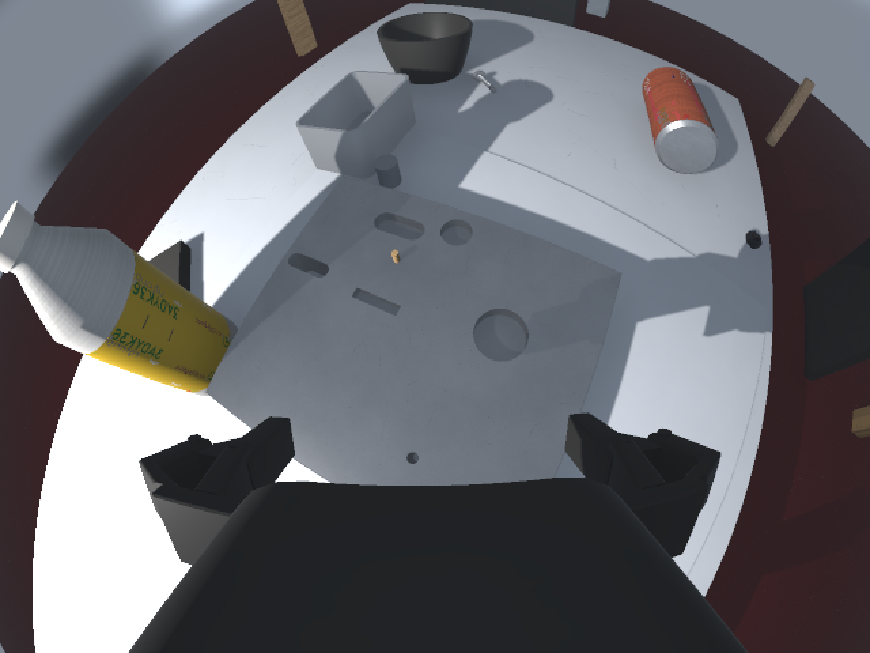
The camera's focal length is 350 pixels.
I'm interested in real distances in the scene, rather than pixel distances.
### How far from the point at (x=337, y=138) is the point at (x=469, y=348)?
19 cm

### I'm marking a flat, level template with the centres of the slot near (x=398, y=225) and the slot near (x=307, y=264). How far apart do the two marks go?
7 cm

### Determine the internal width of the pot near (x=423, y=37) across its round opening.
10 cm

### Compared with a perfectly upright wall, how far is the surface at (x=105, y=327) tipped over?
0 deg

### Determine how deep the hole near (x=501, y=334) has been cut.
1 cm

